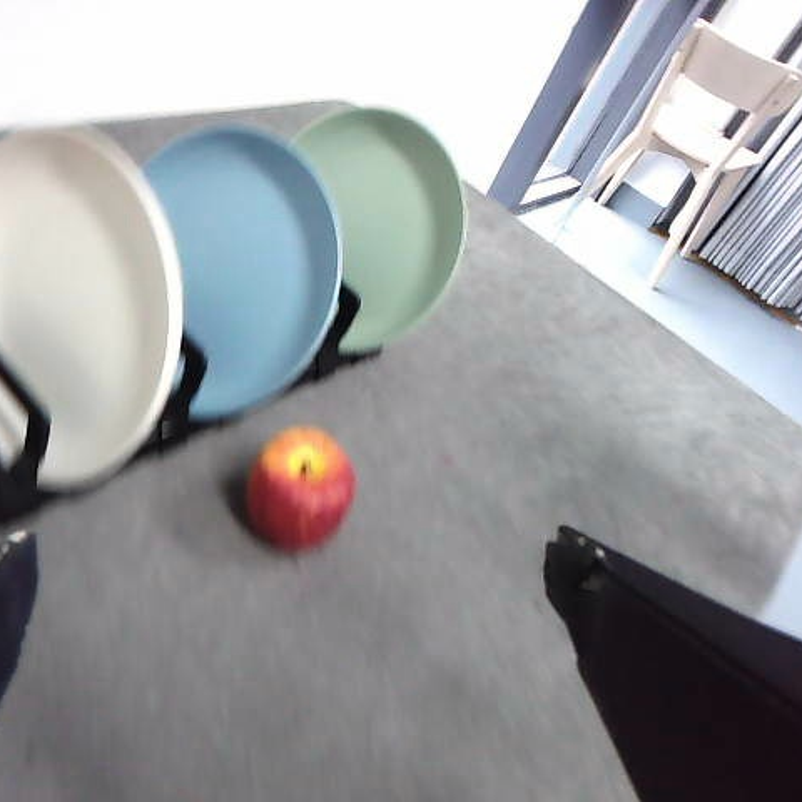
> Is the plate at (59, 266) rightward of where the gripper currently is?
nope
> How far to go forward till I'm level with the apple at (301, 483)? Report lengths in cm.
30.5cm along the approach axis.
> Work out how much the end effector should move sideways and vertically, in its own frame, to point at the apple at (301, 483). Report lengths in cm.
Move the gripper 0.3cm right and 13.9cm down.
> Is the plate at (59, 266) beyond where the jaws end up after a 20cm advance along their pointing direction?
yep
